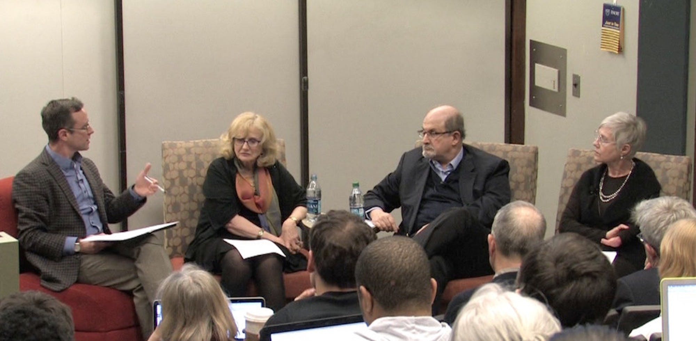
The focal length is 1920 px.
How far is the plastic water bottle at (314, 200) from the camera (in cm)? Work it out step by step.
Edges: (313, 173), (313, 220)
True size: about 25.6 cm
Size in the image = 220 - 173 = 47 px
Distance from the camera = focal length * true size / size in the image = 1920 * 25.6 / 47 = 1045.8 cm
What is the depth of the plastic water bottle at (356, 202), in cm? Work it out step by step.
Edges: (357, 182), (361, 217)
True size: about 19.9 cm
Size in the image = sqrt((361 - 357)^2 + (217 - 182)^2) = 35 px
Distance from the camera = focal length * true size / size in the image = 1920 * 19.9 / 35 = 1091.7 cm
